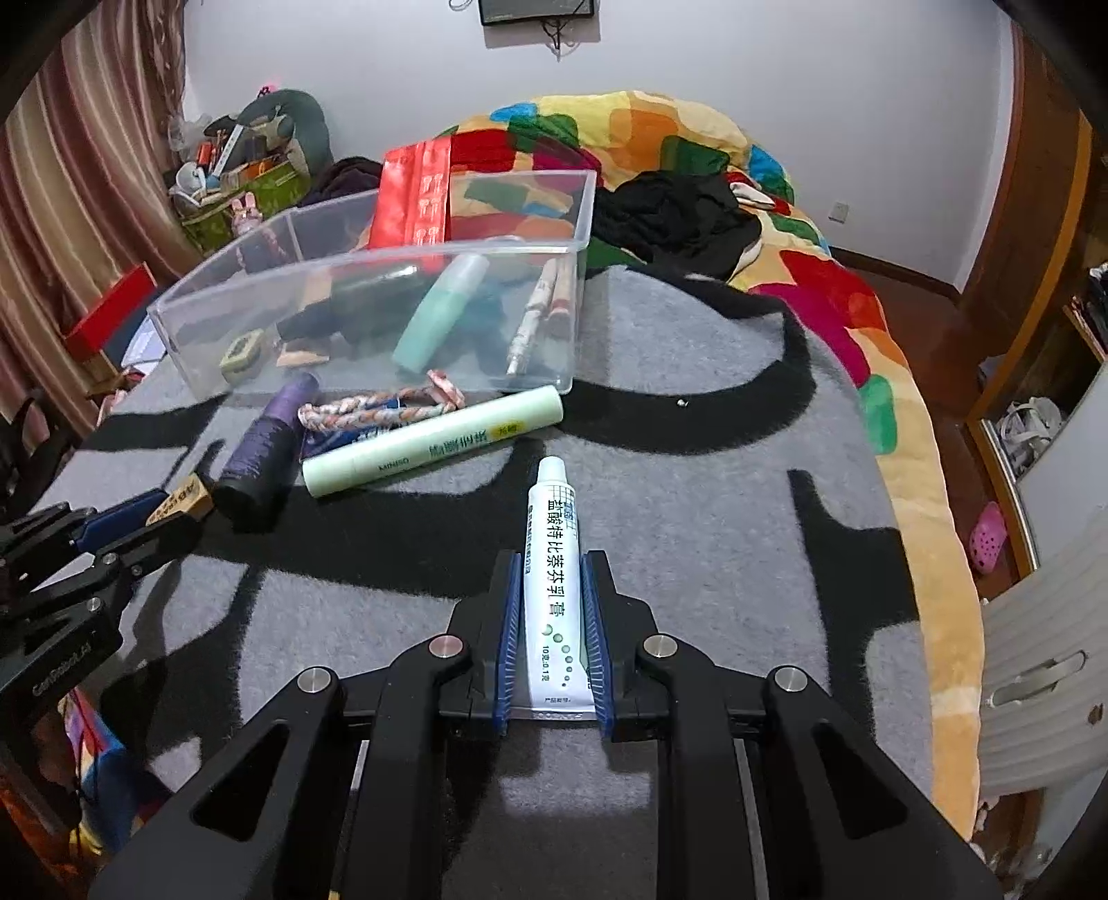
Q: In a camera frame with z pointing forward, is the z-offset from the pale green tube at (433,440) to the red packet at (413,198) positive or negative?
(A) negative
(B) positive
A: (B)
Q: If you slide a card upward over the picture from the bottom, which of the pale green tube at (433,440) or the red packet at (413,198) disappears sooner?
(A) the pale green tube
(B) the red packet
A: (A)
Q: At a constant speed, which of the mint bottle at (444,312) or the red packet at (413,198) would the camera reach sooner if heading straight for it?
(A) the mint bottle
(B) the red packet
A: (A)
